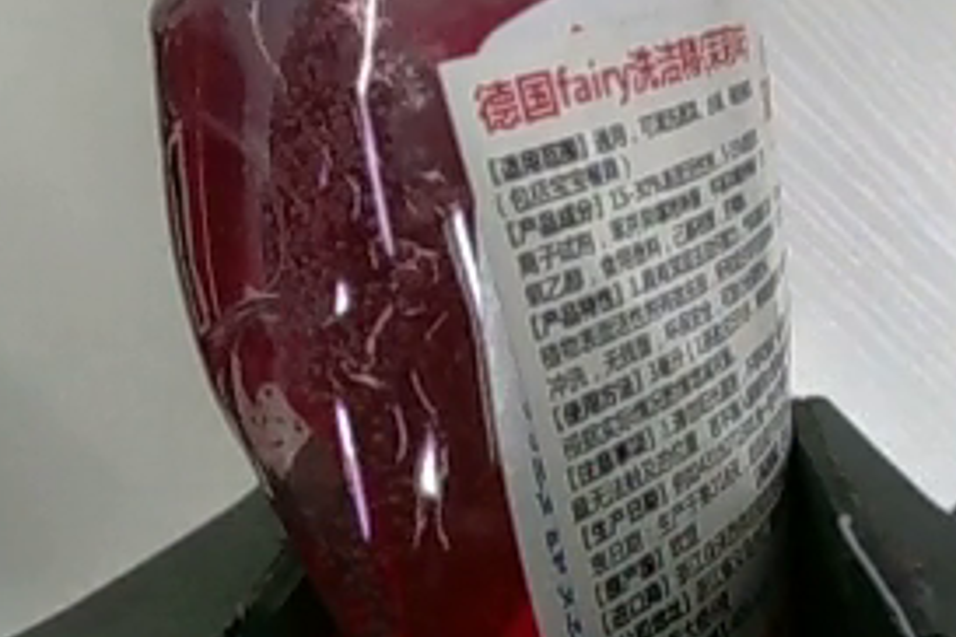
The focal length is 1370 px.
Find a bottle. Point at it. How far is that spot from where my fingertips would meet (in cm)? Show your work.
Where the fingertips would meet: pixel (603, 431), depth ≈ 14.9 cm
Bottle: pixel (421, 103), depth ≈ 8.7 cm
Ahead = object depth − fingertip depth = 8.7 − 14.9 = -6.2 cm
Right of the fingertips ≈ -1.1 cm
Down from the fingertips ≈ -2.9 cm
Total distance = √(ahead² + right² + down²) = √((-6.2)² + (-1.1)² + (-2.9)²) = 6.9 cm
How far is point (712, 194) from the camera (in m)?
0.099
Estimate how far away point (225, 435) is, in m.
0.330
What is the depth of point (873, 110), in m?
0.369
